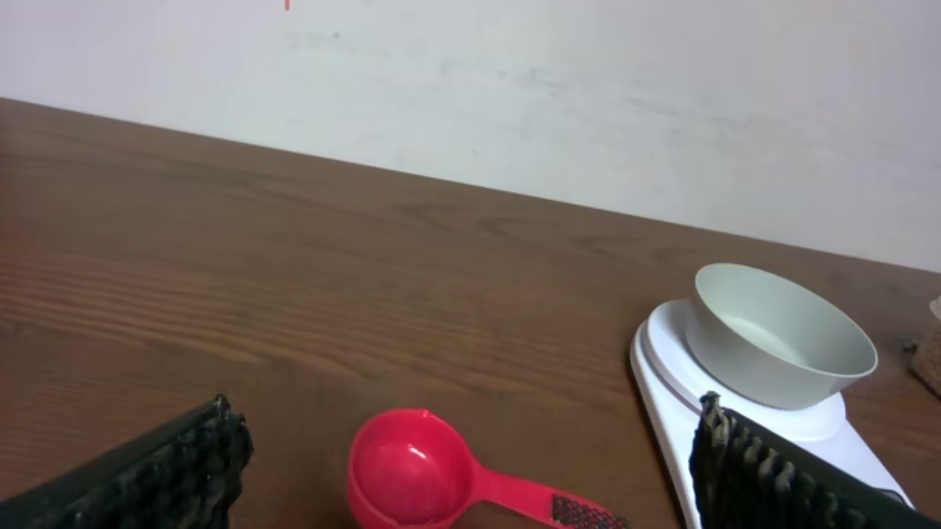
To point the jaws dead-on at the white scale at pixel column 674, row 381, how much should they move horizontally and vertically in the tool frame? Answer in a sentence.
It's 0.13 m to the right and 0.14 m down in the gripper's frame.
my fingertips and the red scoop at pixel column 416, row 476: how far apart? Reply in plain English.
Straight-line range from the fingertips to the red scoop at pixel column 416, row 476: 0.18 m.
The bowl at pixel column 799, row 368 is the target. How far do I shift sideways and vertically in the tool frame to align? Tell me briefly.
Shift 0.19 m to the right and 0.10 m down.
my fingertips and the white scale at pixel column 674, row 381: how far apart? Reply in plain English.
Straight-line range from the fingertips to the white scale at pixel column 674, row 381: 0.26 m.
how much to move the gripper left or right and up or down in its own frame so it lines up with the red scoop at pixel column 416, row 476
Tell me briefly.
It's 0.03 m to the left and 0.14 m down.
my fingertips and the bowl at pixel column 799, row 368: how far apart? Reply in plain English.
Straight-line range from the fingertips to the bowl at pixel column 799, row 368: 0.26 m.
